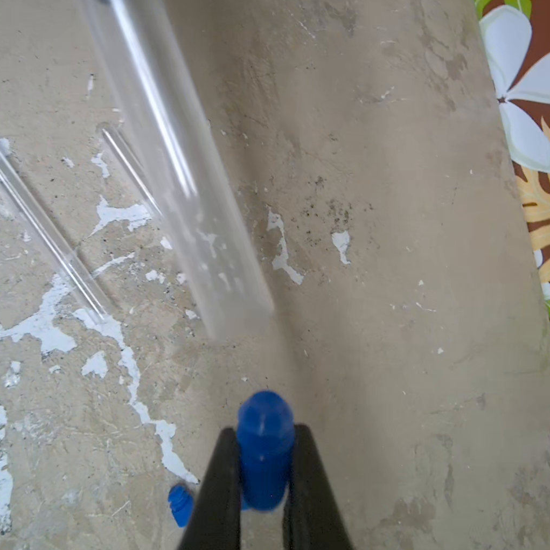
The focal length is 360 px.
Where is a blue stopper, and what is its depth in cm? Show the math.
Pixel: (265, 434)
Opposite edges: (239, 453), (292, 448)
Size in pixels = √((292 − 239)² + (453 − 448)²) = 53 px
Actual size ≈ 1.2 cm
Depth = focal length × actual size / size in pixels = 360 × 1.2 / 53 = 8.2 cm
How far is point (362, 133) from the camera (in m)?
0.371
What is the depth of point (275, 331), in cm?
30.1
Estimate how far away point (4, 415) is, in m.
0.214
